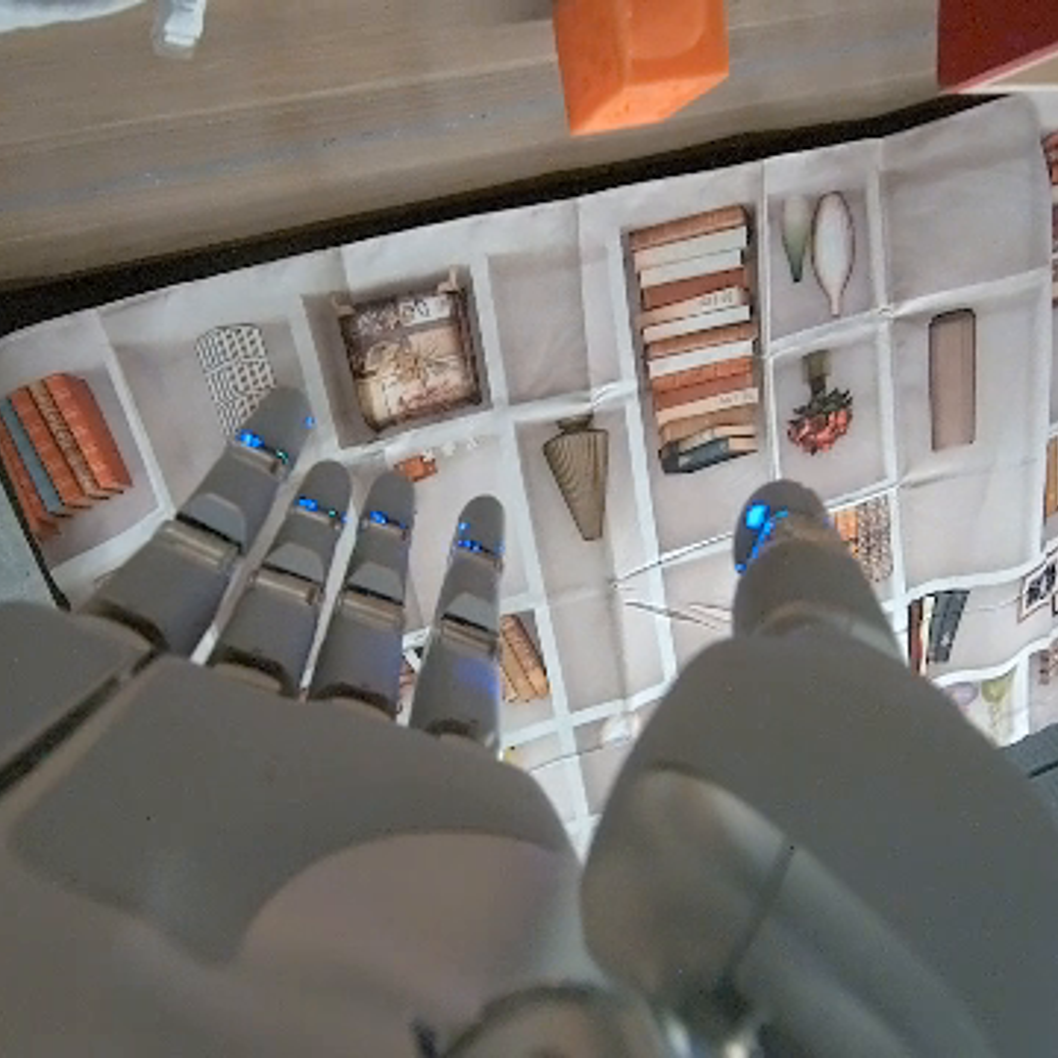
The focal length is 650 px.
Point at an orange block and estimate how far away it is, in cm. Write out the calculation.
Location: (642, 48)
Edges: (562, 67), (727, 67)
Size in the image = 727 - 562 = 165 px
True size ~ 7.2 cm
Depth = focal length * true size / size in the image = 650 * 7.2 / 165 = 28.4 cm
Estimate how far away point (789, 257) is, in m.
0.736
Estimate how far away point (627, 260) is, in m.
0.693
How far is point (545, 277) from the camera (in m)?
0.677
